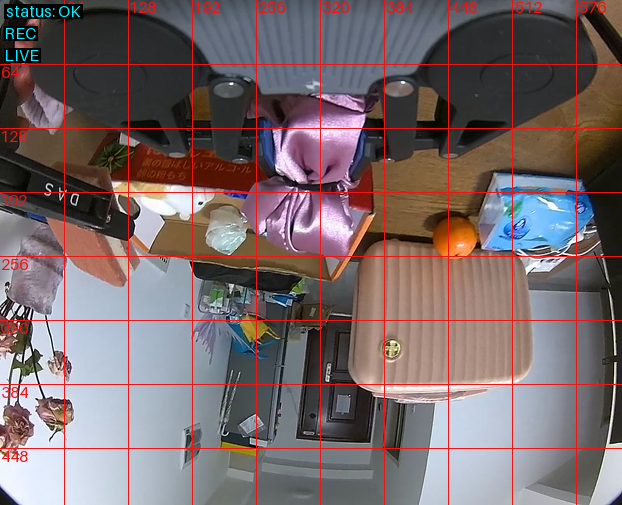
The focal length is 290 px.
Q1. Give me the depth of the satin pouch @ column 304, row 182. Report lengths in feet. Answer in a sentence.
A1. The camera sees the satin pouch @ column 304, row 182 at a depth of 0.4 ft.

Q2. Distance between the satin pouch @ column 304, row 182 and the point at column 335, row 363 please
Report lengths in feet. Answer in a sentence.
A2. The actual distance between the satin pouch @ column 304, row 182 and the point at column 335, row 363 is close to 15.3 ft.

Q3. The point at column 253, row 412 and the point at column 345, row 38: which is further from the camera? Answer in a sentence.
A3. Comparing how far the point at column 253, row 412 and the point at column 345, row 38 are from the camera, the farther is the point at column 253, row 412.

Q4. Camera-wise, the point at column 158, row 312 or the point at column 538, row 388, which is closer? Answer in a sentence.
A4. Weighing the point at column 158, row 312 against the point at column 538, row 388 for camera distance, the nearer is the point at column 158, row 312.

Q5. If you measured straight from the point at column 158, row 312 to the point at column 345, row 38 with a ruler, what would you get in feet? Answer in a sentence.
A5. The straight-line distance between the point at column 158, row 312 and the point at column 345, row 38 is 5.3 ft.

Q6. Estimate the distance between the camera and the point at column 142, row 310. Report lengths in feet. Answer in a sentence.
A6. Seen from the camera, the point at column 142, row 310 lies at a depth of 4.0 ft.

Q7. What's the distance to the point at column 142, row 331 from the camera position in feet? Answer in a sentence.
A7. As far as I can tell, the point at column 142, row 331 is 4.0 ft from the camera.

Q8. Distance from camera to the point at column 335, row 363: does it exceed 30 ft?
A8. no

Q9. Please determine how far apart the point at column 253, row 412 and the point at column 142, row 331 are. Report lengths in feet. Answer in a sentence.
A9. The point at column 142, row 331 lies at a distance from the point at column 253, row 412 of about 5.9 ft.

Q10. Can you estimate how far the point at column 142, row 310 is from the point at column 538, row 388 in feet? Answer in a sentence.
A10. From the point at column 538, row 388 to the point at column 142, row 310 it is 11.5 ft.

